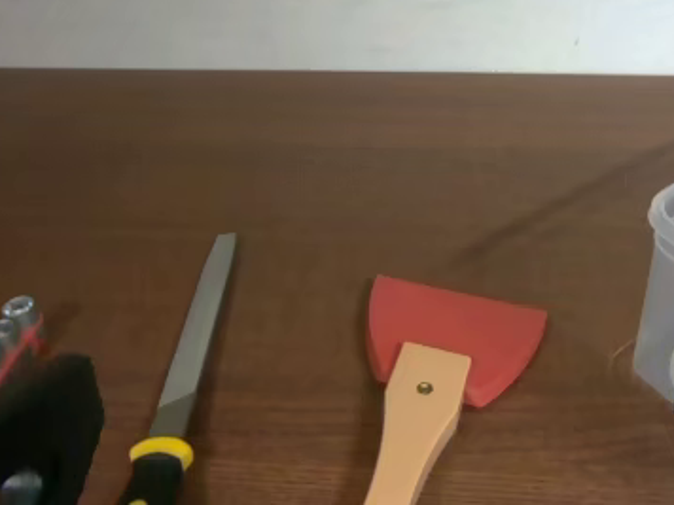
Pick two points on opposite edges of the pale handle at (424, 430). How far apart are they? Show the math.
Physical size ~ 3.0 cm
Opposite edges: (385, 422), (452, 436)
Apparent size = sqrt((452 - 385)**2 + (436 - 422)**2) = 68 px
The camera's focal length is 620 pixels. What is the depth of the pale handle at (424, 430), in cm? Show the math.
Distance = focal length * physical size / apparent size = 620 * 3.0 / 68 = 27.4 cm
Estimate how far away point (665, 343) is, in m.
0.280
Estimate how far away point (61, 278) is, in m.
0.368
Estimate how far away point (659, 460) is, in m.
0.266
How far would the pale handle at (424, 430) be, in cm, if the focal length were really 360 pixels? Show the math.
Distance = focal length * physical size / apparent size = 360 * 3.0 / 68 = 15.9 cm
